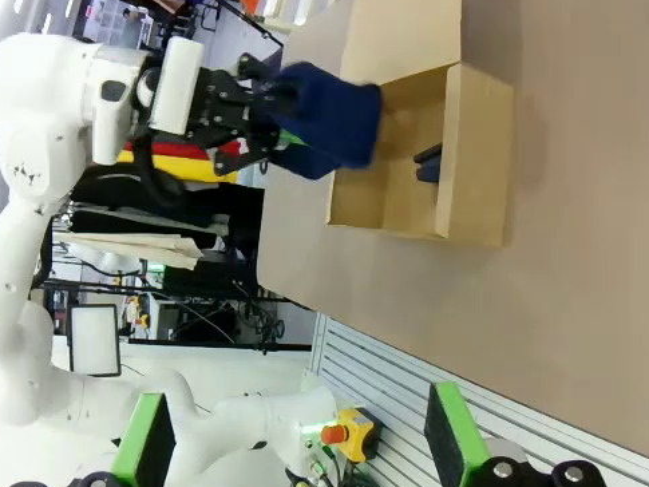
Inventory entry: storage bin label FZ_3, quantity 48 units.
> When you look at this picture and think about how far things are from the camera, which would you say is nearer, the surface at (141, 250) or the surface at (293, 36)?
Pretty sure it's the surface at (293, 36).
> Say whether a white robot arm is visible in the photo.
Yes, a white robot arm is visible on the left.
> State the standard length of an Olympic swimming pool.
50 metres
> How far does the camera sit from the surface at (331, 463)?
90.1 cm from the camera.
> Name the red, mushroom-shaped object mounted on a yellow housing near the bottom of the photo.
An emergency stop button
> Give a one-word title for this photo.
Packing
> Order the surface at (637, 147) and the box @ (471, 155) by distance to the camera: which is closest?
The closer one is the surface at (637, 147).
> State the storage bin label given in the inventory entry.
The storage bin label is FZ_3.
